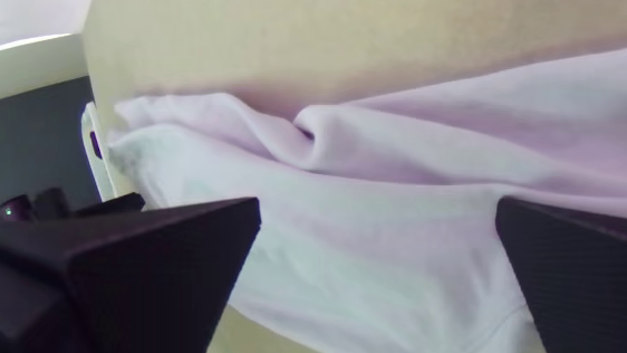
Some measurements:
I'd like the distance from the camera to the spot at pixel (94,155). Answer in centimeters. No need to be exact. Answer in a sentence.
The distance from the camera to the spot at pixel (94,155) is 96 centimeters.

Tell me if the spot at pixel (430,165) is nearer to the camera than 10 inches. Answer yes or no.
yes

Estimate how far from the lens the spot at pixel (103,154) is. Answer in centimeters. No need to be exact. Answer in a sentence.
The camera sees the spot at pixel (103,154) at a depth of 63 centimeters.

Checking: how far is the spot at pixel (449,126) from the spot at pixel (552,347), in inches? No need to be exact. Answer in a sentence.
The actual distance between the spot at pixel (449,126) and the spot at pixel (552,347) is close to 3 inches.

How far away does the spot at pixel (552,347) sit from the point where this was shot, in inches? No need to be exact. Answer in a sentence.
The camera sees the spot at pixel (552,347) at a depth of 3 inches.

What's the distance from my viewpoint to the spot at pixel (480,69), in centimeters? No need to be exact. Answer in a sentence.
The spot at pixel (480,69) appears at a camera distance of 12 centimeters.

